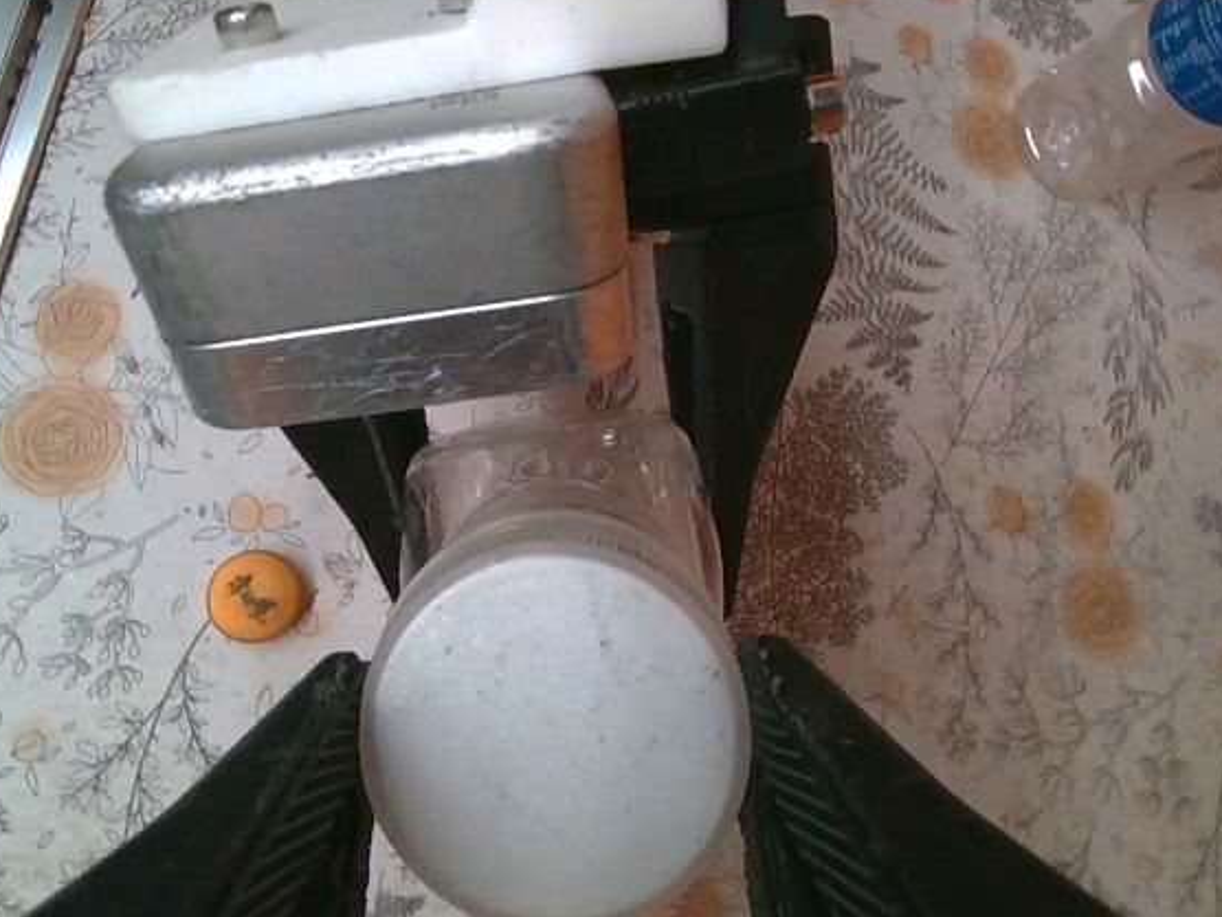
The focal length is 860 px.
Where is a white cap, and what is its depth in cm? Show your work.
Location: (552, 733)
Edge pixels: (363, 715), (746, 715)
Span in pixels = 746 - 363 = 383 px
True span: about 3.7 cm
Distance from the camera = focal length * true span / span in pixels = 860 * 3.7 / 383 = 8.3 cm
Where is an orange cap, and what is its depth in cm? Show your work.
Location: (258, 597)
Edge pixels: (220, 632), (290, 562)
Span in pixels = sqrt((290 - 220)^2 + (632 - 562)^2) = 99 px
True span: about 3.0 cm
Distance from the camera = focal length * true span / span in pixels = 860 * 3.0 / 99 = 26.1 cm
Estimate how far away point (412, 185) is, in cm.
6.3
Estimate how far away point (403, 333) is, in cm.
6.9
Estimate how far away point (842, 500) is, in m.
0.338
